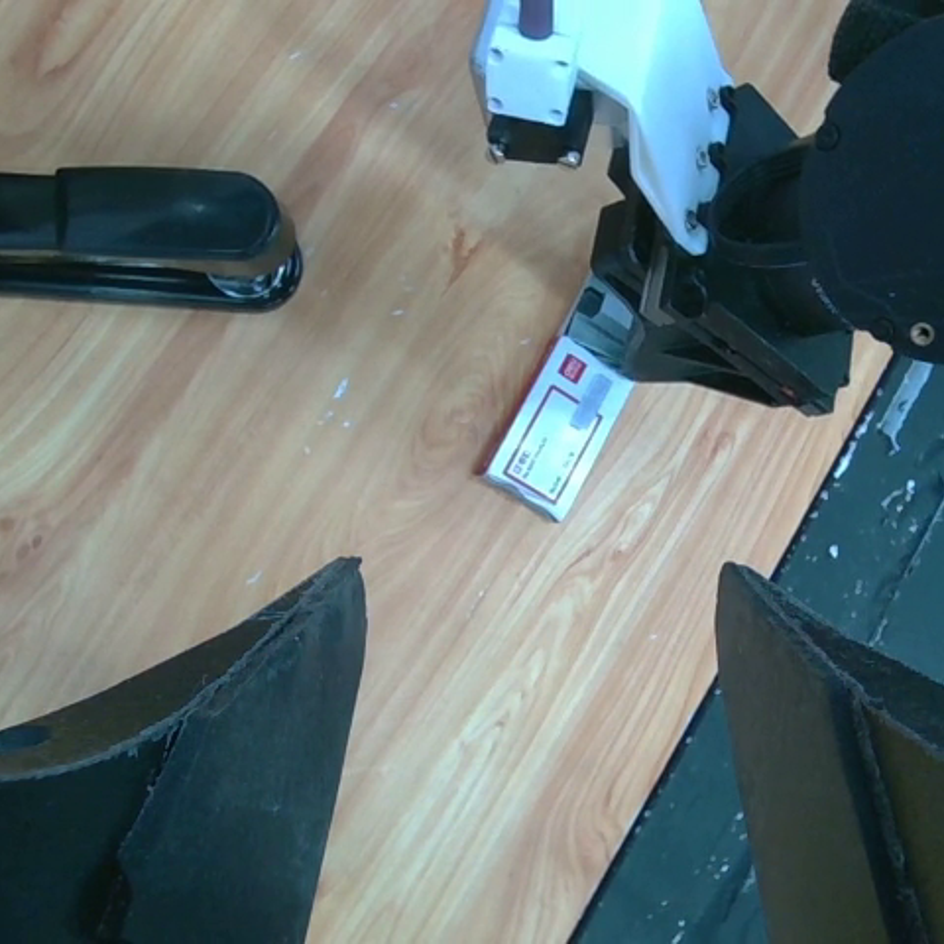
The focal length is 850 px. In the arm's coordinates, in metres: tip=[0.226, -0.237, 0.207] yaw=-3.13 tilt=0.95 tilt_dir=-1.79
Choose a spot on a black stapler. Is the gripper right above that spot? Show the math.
Black stapler: pixel (93, 235)
Going straight down, the gripper lands at: (381, 533)
Gap right in the picture: about -0.095 m
Gap up in the picture: about 0.090 m
Picture right, in the arm's axes = (cos(yaw), sin(yaw)) = (cos(-3.13), sin(-3.13)) = (-1.000, -0.012)
Picture up, in the arm's axes = (-sin(yaw), cos(yaw)) = (0.012, -1.000)
Move = gap right * picture right + gap up * picture up = -0.095 * (-1.000, -0.012) + 0.090 * (0.012, -1.000) = (0.096, -0.089) m
Goal = tip + move = (0.226, -0.237) + (0.096, -0.089) = (0.322, -0.326) m
Length of the move = sqrt(0.096^2 + (-0.089)^2) = 0.131 m
Lined up (within 0.02 m)? 0.131 >= 0.02, so no
